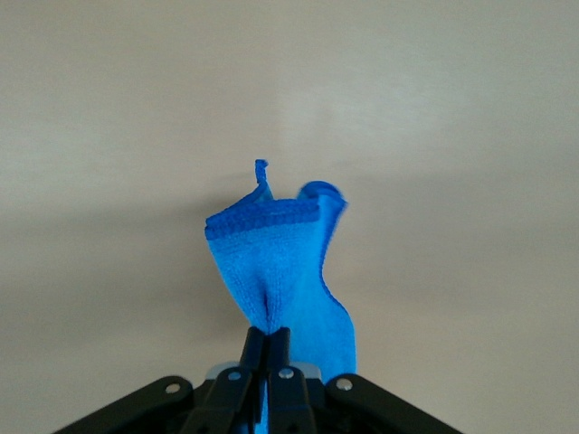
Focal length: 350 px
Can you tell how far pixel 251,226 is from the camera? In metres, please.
0.151 metres

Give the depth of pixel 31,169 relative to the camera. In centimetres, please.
39.8 centimetres

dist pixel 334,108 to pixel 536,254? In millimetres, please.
286 millimetres

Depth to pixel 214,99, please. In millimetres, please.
379 millimetres

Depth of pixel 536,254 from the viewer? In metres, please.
0.399 metres

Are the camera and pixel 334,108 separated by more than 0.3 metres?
yes

